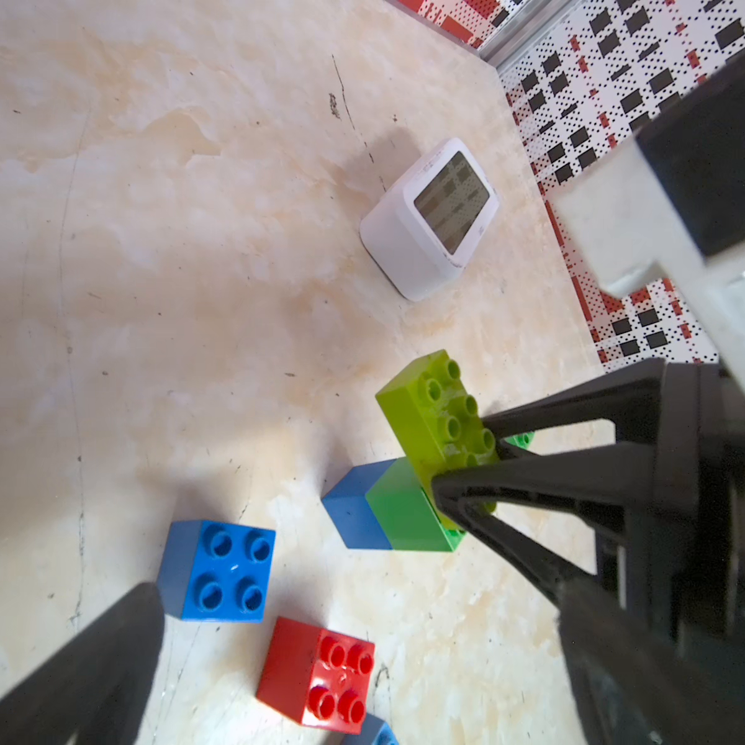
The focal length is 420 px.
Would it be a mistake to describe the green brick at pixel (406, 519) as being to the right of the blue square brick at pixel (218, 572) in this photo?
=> no
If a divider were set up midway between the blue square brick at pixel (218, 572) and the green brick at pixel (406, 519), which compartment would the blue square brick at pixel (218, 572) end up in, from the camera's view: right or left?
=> left
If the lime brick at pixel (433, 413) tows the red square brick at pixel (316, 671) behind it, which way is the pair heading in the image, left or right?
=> right
